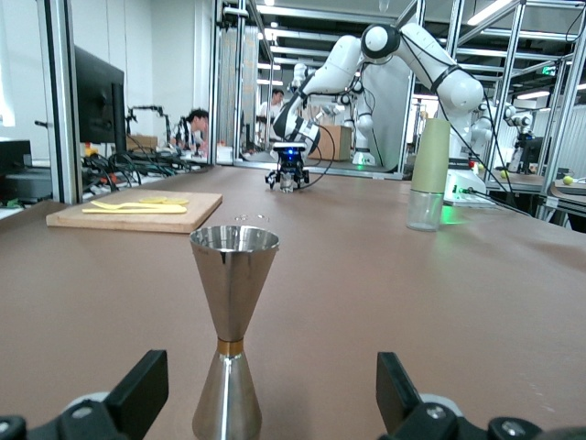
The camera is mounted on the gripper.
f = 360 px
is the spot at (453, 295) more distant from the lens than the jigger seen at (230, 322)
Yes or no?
Yes.
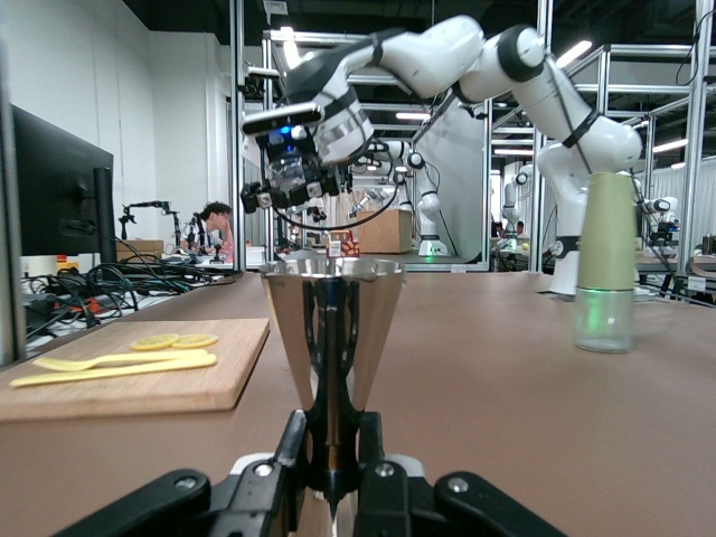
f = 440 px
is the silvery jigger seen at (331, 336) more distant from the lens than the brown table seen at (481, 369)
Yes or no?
No.
